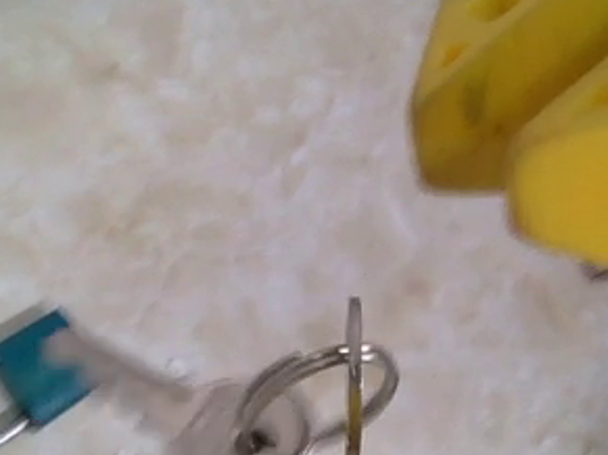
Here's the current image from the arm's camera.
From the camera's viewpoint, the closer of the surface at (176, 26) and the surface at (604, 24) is the surface at (604, 24).
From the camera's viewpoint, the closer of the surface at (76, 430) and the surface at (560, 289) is the surface at (76, 430).
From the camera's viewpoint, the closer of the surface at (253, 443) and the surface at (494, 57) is the surface at (494, 57).
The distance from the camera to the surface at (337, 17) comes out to 55.7 centimetres.
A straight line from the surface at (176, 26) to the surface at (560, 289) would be 32.7 centimetres long.
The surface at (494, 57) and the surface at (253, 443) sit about 28.9 centimetres from each other.
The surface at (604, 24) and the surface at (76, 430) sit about 27.7 centimetres from each other.
